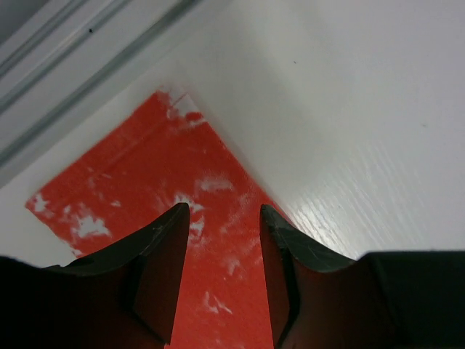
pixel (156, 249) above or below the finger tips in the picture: below
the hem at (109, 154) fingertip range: 9.6 centimeters
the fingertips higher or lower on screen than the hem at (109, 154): lower
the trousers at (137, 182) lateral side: left
